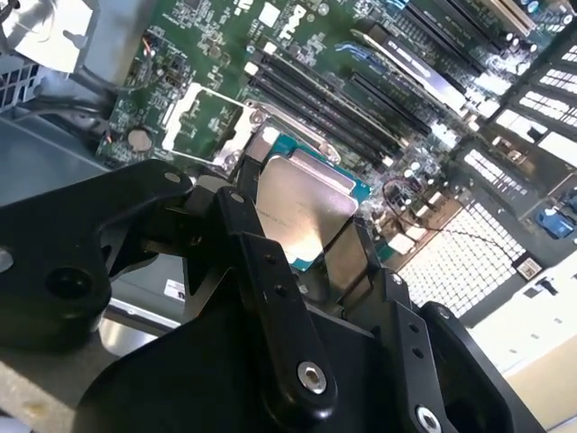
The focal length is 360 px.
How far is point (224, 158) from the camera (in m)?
0.322
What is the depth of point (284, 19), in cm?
27.4
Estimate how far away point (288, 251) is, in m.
0.156
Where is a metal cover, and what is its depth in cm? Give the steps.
Pixel: (303, 211)
Edges: (259, 178), (331, 238)
Apparent size = √((331 − 259)² + (238 − 178)²) = 94 px
True size ≈ 4.0 cm
Distance = focal length × true size / apparent size = 360 × 4.0 / 94 = 15.3 cm
